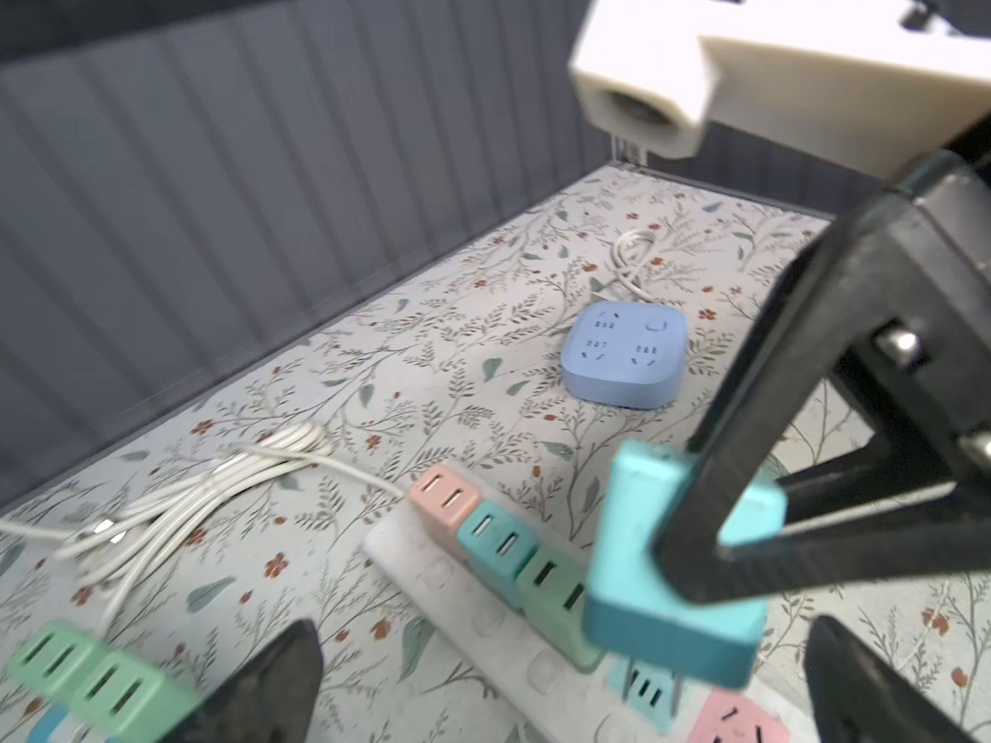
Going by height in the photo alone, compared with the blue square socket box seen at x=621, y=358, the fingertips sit lower.
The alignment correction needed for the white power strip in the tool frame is 0 in to the left and 6 in down.
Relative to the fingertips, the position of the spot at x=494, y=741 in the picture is lower.
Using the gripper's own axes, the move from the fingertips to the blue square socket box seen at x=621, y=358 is 2 in to the right, 3 in down and 12 in forward.
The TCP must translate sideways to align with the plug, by 1 in to the right.
